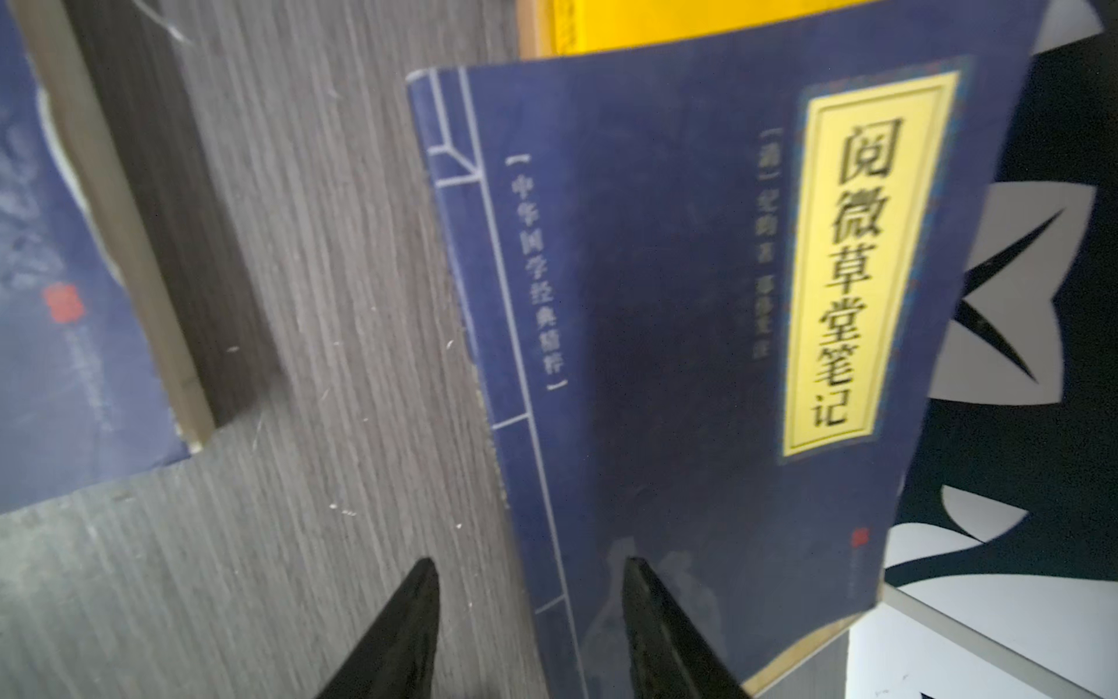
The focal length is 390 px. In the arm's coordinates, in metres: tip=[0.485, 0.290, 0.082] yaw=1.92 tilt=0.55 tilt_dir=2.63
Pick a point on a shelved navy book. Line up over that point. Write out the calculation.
Shelved navy book: at (712, 207)
Spot straight below the gripper: (524, 570)
Offset right in the picture ≈ 0.045 m
Offset up in the picture ≈ 0.083 m
Picture right, in the arm's axes = (cos(yaw), sin(yaw)) = (cos(1.92), sin(1.92)) = (-0.342, 0.940)
Picture up, in the arm's axes = (-sin(yaw), cos(yaw)) = (-0.940, -0.342)
Move = offset right × picture right + offset up × picture up = 0.045 × (-0.342, 0.940) + 0.083 × (-0.940, -0.342) = (-0.093, 0.014) m
New position = tip + move = (0.485, 0.290) + (-0.093, 0.014) = (0.392, 0.304) m
Length of the move = √((-0.093)² + 0.014²) = 0.094 m
Lined up before the move (within 0.02 m)? 0.094 ≥ 0.02, so no
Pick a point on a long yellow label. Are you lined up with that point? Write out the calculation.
Long yellow label: at (875, 129)
Spot straight below the gripper: (524, 570)
Offset right in the picture ≈ 0.082 m
Offset up in the picture ≈ 0.101 m
Picture right, in the arm's axes = (cos(yaw), sin(yaw)) = (cos(1.92), sin(1.92)) = (-0.342, 0.940)
Picture up, in the arm's axes = (-sin(yaw), cos(yaw)) = (-0.940, -0.342)
Move = offset right × picture right + offset up × picture up = 0.082 × (-0.342, 0.940) + 0.101 × (-0.940, -0.342) = (-0.123, 0.043) m
New position = tip + move = (0.485, 0.290) + (-0.123, 0.043) = (0.362, 0.333) m
Length of the move = √((-0.123)² + 0.043²) = 0.130 m
Lined up (within 0.02 m)? 0.130 ≥ 0.02, so no
